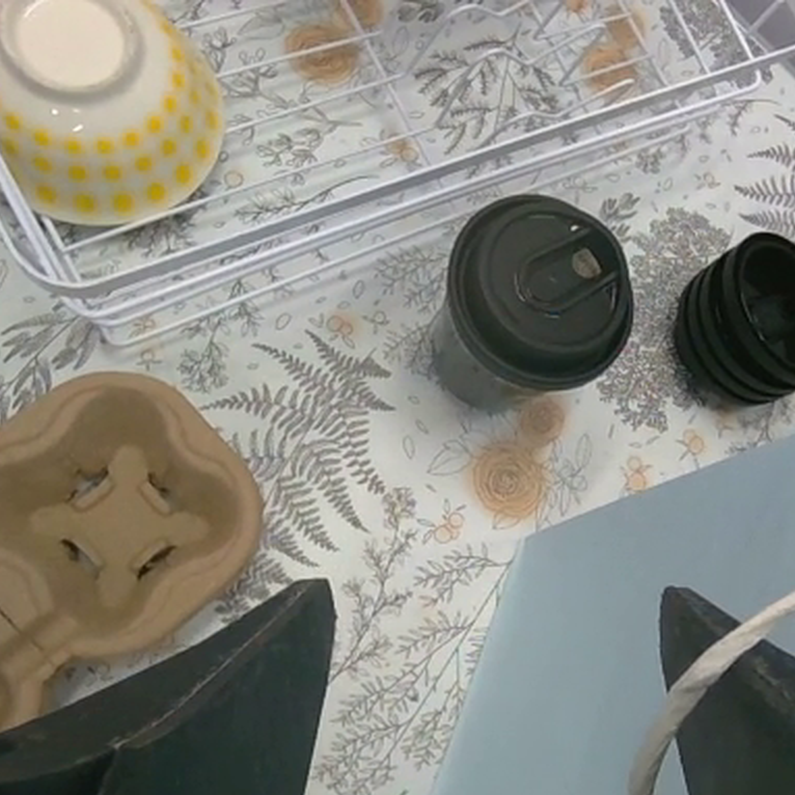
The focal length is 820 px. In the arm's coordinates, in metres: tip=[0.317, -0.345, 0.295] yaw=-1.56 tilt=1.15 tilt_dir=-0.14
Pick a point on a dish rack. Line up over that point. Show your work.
Dish rack: pixel (372, 135)
Spot straight below the gripper: (321, 670)
Error right in the image: about 0.009 m
Error up in the image: about 0.296 m
Image right, in the arm's axes = (cos(yaw), sin(yaw)) = (cos(-1.56), sin(-1.56)) = (0.011, -1.000)
Image up, in the arm's axes = (-sin(yaw), cos(yaw)) = (1.000, 0.011)
Move = error right * image right + error up * image up = 0.009 * (0.011, -1.000) + 0.296 * (1.000, 0.011) = (0.296, -0.006) m
New position = tip + move = (0.317, -0.345) + (0.296, -0.006) = (0.613, -0.351) m
Distance to move = sqrt(0.296^2 + (-0.006)^2) = 0.296 m
Already lined up (within 0.02 m)? 0.296 >= 0.02, so no
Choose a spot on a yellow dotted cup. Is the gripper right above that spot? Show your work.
Yellow dotted cup: pixel (98, 102)
Spot straight below the gripper: (321, 670)
Error right in the image: about -0.117 m
Error up in the image: about 0.233 m
Image right, in the arm's axes = (cos(yaw), sin(yaw)) = (cos(-1.56), sin(-1.56)) = (0.011, -1.000)
Image up, in the arm's axes = (-sin(yaw), cos(yaw)) = (1.000, 0.011)
Move = error right * image right + error up * image up = -0.117 * (0.011, -1.000) + 0.233 * (1.000, 0.011) = (0.232, 0.120) m
New position = tip + move = (0.317, -0.345) + (0.232, 0.120) = (0.549, -0.225) m
Distance to move = sqrt(0.232^2 + 0.120^2) = 0.261 m
Lined up (within 0.02 m)? 0.261 >= 0.02, so no
